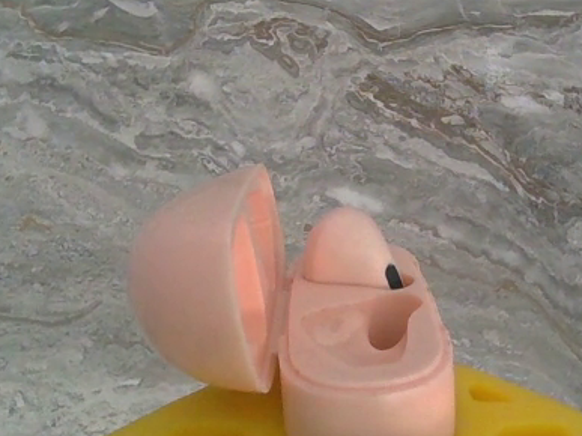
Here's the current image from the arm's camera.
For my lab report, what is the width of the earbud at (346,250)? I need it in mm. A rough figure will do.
12
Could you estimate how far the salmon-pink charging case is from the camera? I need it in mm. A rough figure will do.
71
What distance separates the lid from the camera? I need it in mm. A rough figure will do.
64
